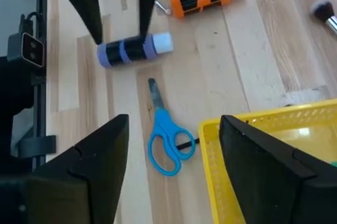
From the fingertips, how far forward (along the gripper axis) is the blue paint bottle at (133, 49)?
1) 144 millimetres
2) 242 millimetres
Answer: 2
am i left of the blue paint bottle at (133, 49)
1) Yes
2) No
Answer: 2
